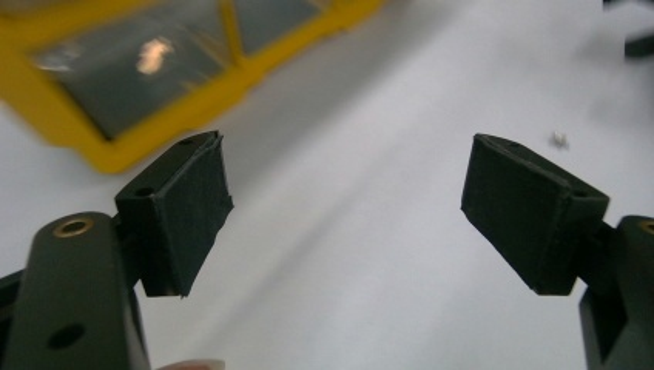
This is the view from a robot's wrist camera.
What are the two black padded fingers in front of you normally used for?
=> Gripping and holding objects
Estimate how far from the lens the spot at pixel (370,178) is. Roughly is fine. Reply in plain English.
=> The camera is 263 mm from the spot at pixel (370,178).
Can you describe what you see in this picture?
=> Two black gripper fingers are held open above a white surface, with part of a yellow case with clear panels at the upper left and a tiny silvery object at the right.
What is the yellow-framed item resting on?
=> A white surface
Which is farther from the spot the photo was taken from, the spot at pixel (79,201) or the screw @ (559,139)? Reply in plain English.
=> The screw @ (559,139), it's more distant.
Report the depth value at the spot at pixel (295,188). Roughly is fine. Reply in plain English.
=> Estimated at 256 mm.
